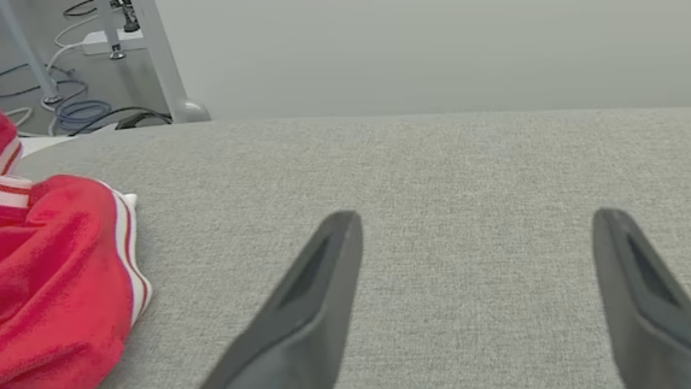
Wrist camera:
Question: Quick check: how far is the spot at (x=244, y=102) from the spot at (x=432, y=290)?
A: 76.2 cm B: 38.2 cm C: 54.0 cm D: 107.6 cm
Answer: C

Question: Looking at this photo, what's the depth of the spot at (x=461, y=118)?
A: 304.7 cm B: 85.0 cm C: 44.9 cm D: 160.9 cm
Answer: C

Question: Estimate how far from the lens the spot at (x=92, y=317) is.
A: 6.9 cm B: 27.0 cm C: 13.7 cm
Answer: B

